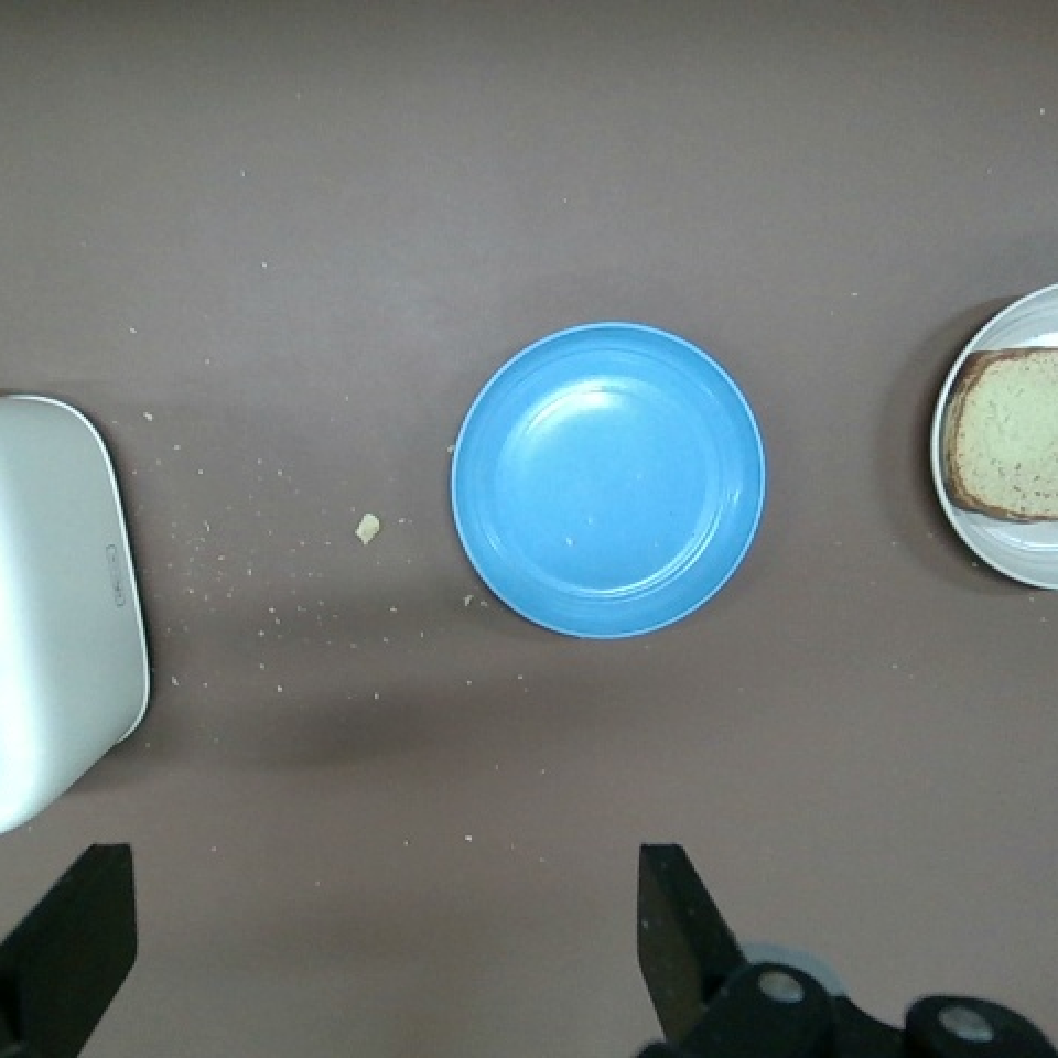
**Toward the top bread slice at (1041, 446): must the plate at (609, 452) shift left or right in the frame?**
right

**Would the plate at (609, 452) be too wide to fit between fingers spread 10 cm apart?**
yes

